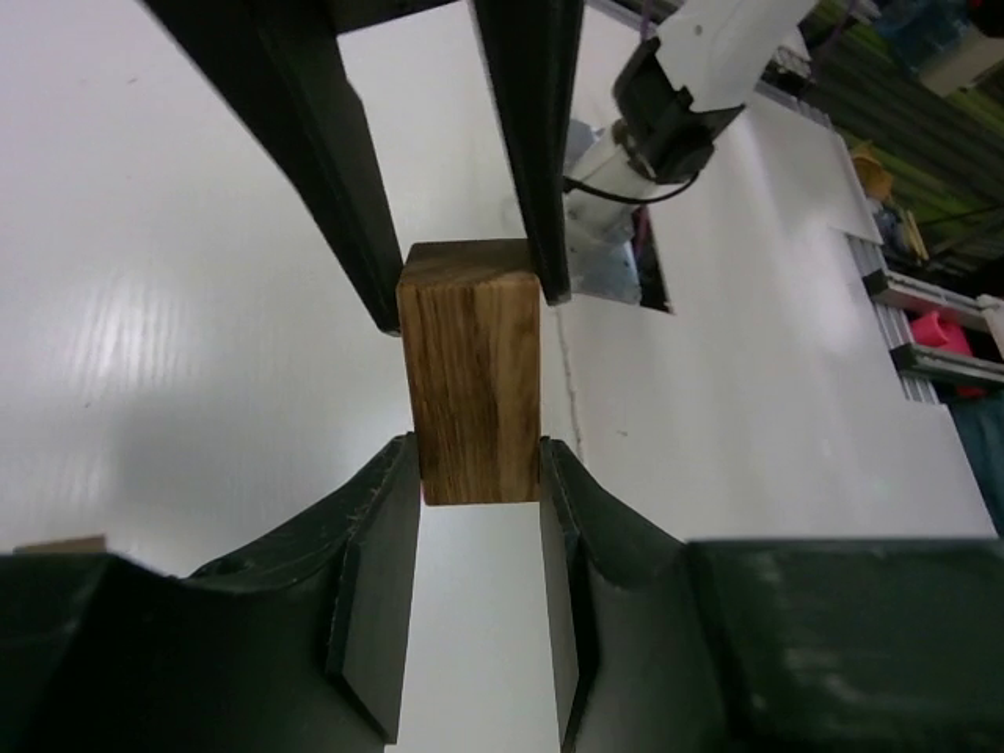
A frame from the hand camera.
Judging by the image, how wide do you think the wood block @ (468, 294) is, in millimeters? Leave out the unit.
30

From end to end, how long is the wood block @ (468, 294), in millimeters? Leave out the unit.
65

I want to know how far the wood block @ (468, 294) is from the camera. Use millimeters. Leave out the unit.
133

